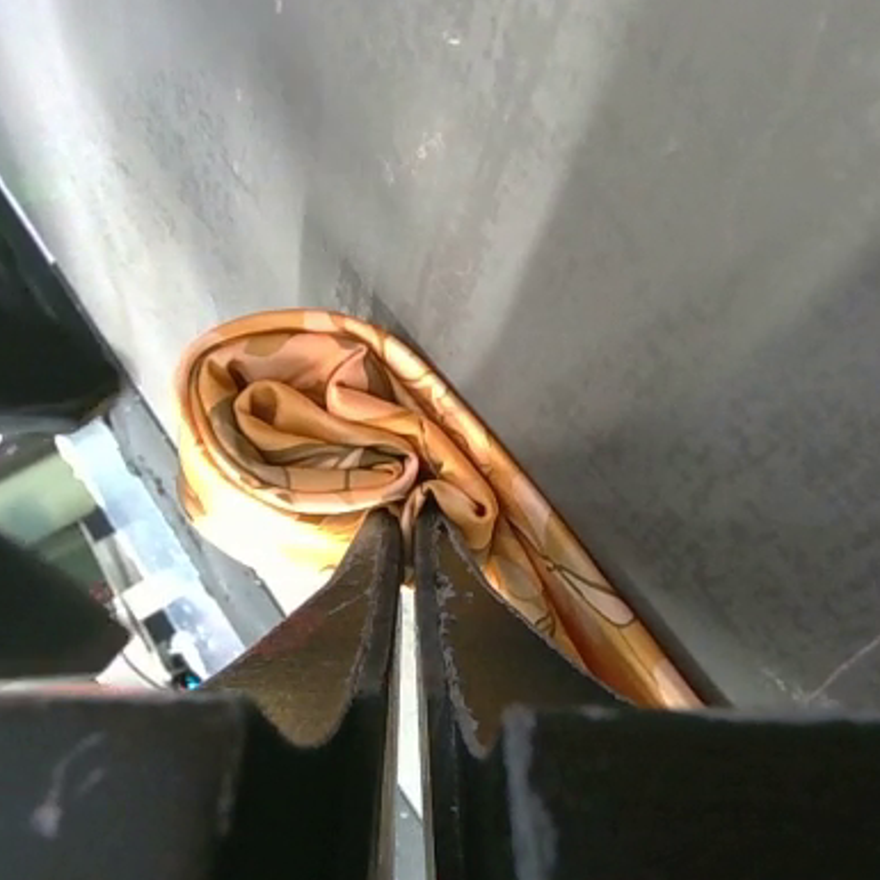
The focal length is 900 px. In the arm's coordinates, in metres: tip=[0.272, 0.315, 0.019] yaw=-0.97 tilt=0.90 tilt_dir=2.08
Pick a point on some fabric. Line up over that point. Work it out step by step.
Fabric: pixel (316, 421)
Spot straight below the gripper: (454, 501)
Gap right in the image: about -0.013 m
Gap up in the image: about 0.021 m
Image right, in the arm's axes = (cos(yaw), sin(yaw)) = (cos(-0.97), sin(-0.97)) = (0.565, -0.825)
Image up, in the arm's axes = (-sin(yaw), cos(yaw)) = (0.825, 0.565)
Move = gap right * image right + gap up * image up = -0.013 * (0.565, -0.825) + 0.021 * (0.825, 0.565) = (0.010, 0.023) m
Goal = tip + move = (0.272, 0.315) + (0.010, 0.023) = (0.282, 0.338) m
Distance to move = sqrt(0.010^2 + 0.023^2) = 0.025 m
Lined up before the move (within 0.02 m)? 0.025 >= 0.02, so no
